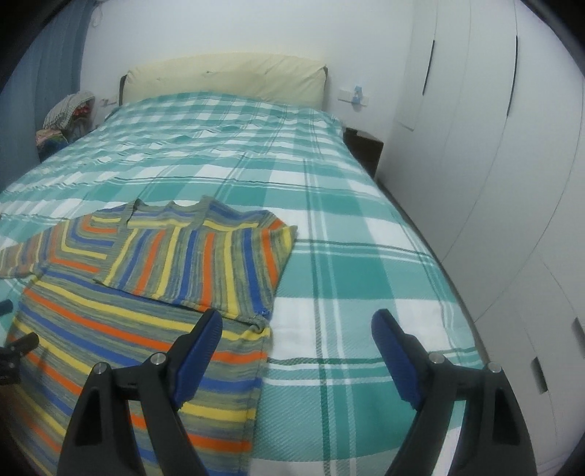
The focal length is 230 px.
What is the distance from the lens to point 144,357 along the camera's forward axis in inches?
6.14

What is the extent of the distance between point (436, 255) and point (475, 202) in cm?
38.1

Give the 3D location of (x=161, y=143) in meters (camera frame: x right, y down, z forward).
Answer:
(-0.549, -0.444, 0.723)

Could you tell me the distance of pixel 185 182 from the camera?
404 millimetres

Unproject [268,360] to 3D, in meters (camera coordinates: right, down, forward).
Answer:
(-0.025, 0.100, 0.190)

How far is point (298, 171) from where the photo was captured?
1.698 feet

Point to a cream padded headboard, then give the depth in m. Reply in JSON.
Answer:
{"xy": [223, 76], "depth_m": 1.129}

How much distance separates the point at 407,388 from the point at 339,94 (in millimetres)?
1883

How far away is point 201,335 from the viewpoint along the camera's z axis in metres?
0.09

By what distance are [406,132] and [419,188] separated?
49.4 centimetres

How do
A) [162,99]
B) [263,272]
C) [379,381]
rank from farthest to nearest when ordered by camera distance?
[162,99] → [263,272] → [379,381]

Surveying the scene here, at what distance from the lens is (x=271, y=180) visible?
0.45 meters

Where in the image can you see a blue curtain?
[62, 62]

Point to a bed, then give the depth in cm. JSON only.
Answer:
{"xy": [329, 227], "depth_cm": 34.7}

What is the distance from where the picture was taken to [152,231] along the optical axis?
0.28m

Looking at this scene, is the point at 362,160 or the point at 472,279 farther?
the point at 362,160

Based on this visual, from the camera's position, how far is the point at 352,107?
1489 millimetres

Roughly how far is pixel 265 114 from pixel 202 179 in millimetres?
959

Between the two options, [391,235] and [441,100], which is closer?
[391,235]

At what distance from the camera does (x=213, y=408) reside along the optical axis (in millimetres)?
140

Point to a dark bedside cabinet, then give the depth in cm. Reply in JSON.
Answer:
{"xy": [366, 146], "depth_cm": 135.2}
